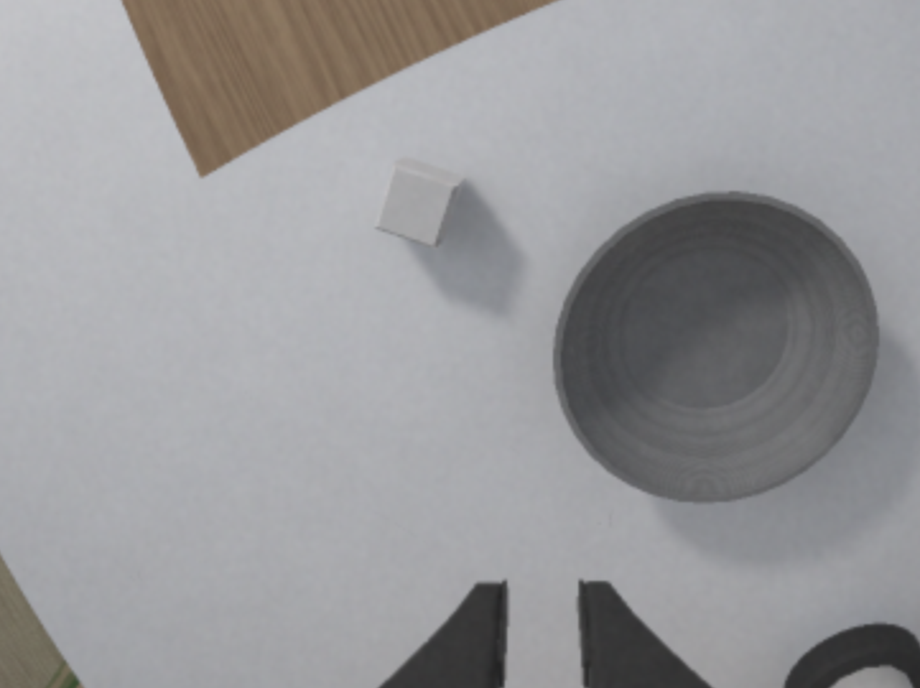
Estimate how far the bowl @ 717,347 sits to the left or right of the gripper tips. The side-to-side move that centers the gripper on the bowl @ 717,347 is 7.5cm right.
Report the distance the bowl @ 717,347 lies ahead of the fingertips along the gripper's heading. The remaining forward travel before the fingers are even with the bowl @ 717,347 is 20.1cm.
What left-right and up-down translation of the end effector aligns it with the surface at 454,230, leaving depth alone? To point right at the surface at 454,230, I need to shift 3.5cm left and 1.5cm up.
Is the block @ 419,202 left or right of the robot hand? To grasp the block @ 419,202, the jaws have to slide left.
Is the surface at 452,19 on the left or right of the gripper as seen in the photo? In the photo, the surface at 452,19 is found to the left of the gripper.
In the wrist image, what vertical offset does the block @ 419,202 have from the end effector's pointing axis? For the arm to point straight at the block @ 419,202, its up/down shift in the gripper's own frame is 3.1cm up.
